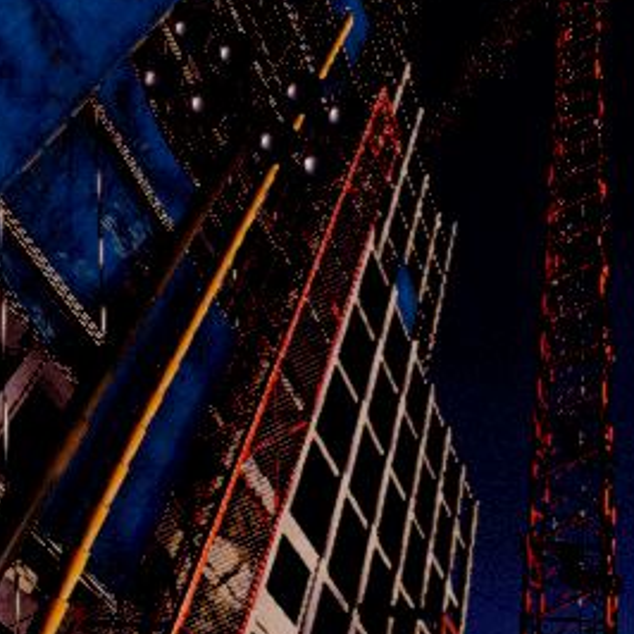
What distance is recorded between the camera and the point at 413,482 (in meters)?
40.8

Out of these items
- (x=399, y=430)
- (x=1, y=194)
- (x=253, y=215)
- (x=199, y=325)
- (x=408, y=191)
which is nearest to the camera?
(x=1, y=194)

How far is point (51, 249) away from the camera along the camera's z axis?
1659cm

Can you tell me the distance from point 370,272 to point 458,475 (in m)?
17.2

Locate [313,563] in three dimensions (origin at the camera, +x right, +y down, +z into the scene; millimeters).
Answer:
(-38, 9462, 29522)

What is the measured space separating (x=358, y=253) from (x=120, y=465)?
1482cm

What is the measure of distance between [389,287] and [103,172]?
2429 centimetres

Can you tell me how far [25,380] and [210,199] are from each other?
9.39 metres

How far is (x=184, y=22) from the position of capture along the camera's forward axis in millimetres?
10296

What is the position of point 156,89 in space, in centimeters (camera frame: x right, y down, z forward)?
(-207, -299, 1011)

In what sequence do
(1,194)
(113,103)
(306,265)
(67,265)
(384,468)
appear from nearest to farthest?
(1,194)
(67,265)
(113,103)
(306,265)
(384,468)

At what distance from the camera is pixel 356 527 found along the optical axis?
3514 centimetres

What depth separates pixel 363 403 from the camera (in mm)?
35202

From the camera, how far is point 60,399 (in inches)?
732

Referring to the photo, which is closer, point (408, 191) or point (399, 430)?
point (399, 430)

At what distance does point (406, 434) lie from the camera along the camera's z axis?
140 feet

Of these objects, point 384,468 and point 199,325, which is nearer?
point 199,325

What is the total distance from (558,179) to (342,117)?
29.6m

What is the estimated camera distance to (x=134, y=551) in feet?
56.9

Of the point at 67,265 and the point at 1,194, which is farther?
the point at 67,265

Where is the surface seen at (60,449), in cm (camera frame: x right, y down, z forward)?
(-231, 120, 714)

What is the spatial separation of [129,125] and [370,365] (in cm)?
2069

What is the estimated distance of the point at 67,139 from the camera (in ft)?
56.3
